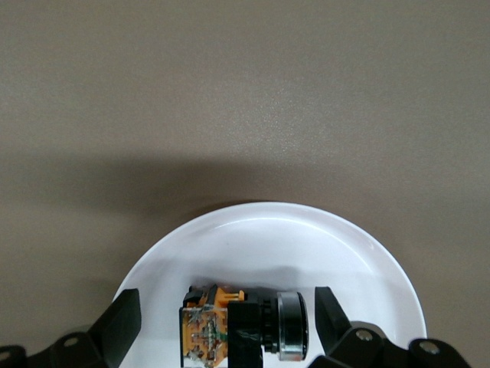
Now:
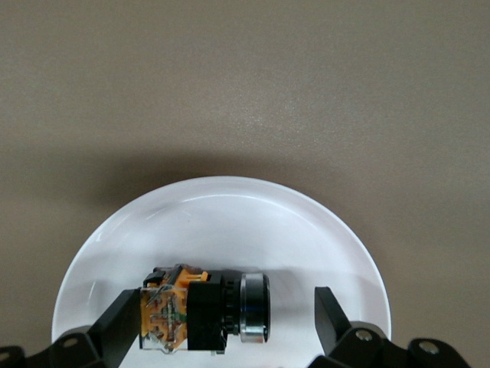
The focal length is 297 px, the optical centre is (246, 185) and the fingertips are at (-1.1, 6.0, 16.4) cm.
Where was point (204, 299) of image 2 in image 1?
[243, 319]
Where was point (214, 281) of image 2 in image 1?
[252, 301]
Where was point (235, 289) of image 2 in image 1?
[272, 308]
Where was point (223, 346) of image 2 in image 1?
[262, 364]
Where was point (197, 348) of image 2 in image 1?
[237, 366]
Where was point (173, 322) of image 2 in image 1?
[213, 341]
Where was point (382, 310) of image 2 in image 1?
[416, 315]
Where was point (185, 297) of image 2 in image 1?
[226, 317]
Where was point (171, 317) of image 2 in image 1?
[211, 337]
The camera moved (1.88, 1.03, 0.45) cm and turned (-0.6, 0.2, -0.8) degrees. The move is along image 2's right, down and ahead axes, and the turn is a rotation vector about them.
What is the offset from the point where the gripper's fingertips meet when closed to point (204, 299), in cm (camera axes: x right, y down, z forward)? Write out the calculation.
In image 1: (243, 319)
Lens distortion: small
With the camera's turn undone = (243, 319) rotated by (0.6, -0.2, 0.8) degrees = (240, 315)
Disparity in x = 240 - 204 = 36 px
Pixels from centre = 240 - 246 = -6 px
Depth = (focal length * move right - pixels from centre * move ahead) / disparity = (297 * 1.88 - (-6) * 0.45) / 36 = (558.36 - (-2.7)) / 36 = 561.06 / 36 = 15.6 cm
Right of the camera = (x - centre x) * depth / focal length = (204 - 246) * 15.6 / 297 = -2.2 cm
Down from the camera = (y - centre y) * depth / focal length = (299 - 185) * 15.6 / 297 = 6.0 cm
From the fingertips = (right, down, depth) - fingertips = (-2.2, 6.0, 15.6) - (-1.1, 6.0, 16.4) = (-1.1, 0.0, -0.8) cm
Between the fingers? yes
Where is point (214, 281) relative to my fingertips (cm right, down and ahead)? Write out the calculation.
In image 1: (252, 301)
Lens distortion: small
With the camera's turn undone = (252, 301) rotated by (0.6, -0.2, 0.8) degrees = (249, 297)
Disparity in x = 249 - 214 = 35 px
Pixels from centre = 249 - 246 = 3 px
Depth = (focal length * move right - pixels from centre * move ahead) / disparity = (297 * 1.88 - 3 * 0.45) / 35 = (558.36 - 1.35) / 35 = 557.01 / 35 = 15.9 cm
Right of the camera = (x - centre x) * depth / focal length = (214 - 246) * 15.9 / 297 = -1.7 cm
Down from the camera = (y - centre y) * depth / focal length = (281 - 185) * 15.9 / 297 = 5.1 cm
From the fingertips = (right, down, depth) - fingertips = (-1.7, 5.1, 15.9) - (-1.1, 6.0, 16.4) = (-0.6, -0.9, -0.5) cm
Between the fingers? yes
